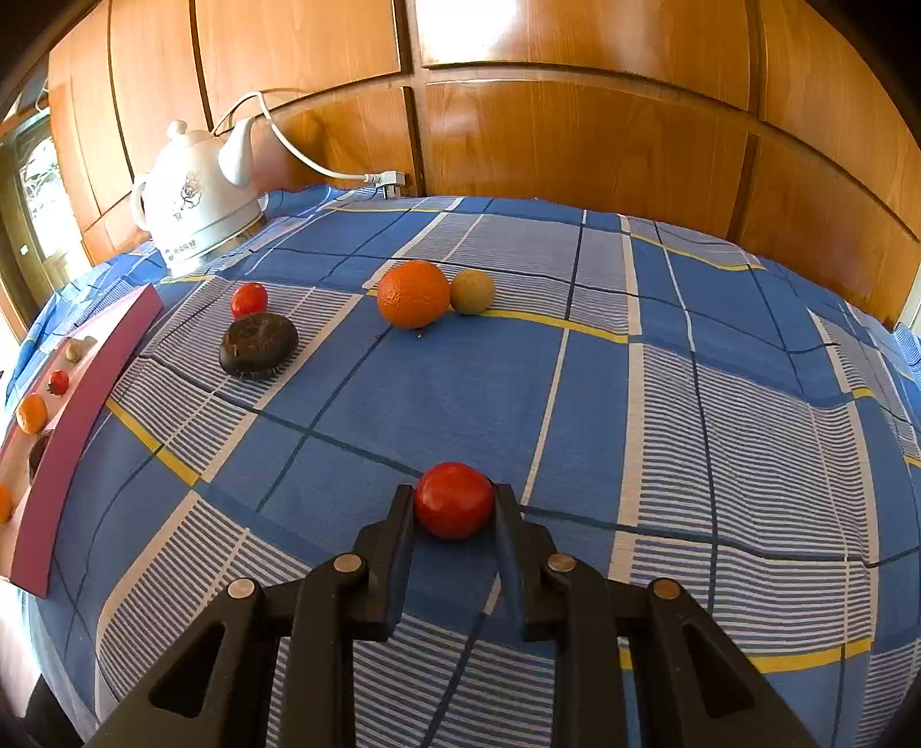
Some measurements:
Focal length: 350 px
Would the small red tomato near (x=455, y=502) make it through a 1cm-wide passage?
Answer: No
